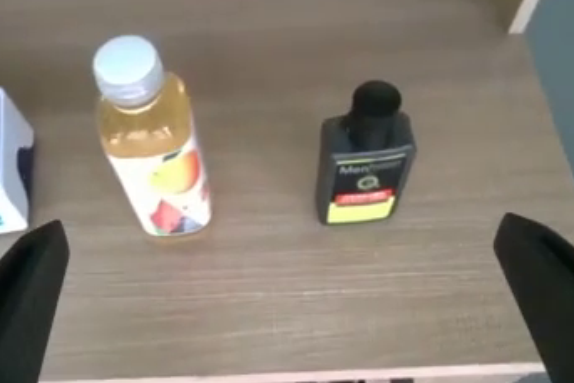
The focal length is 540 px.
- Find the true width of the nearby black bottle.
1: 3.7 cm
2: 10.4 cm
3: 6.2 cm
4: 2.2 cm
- 3
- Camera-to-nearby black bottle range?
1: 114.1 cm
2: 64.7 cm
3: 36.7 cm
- 3
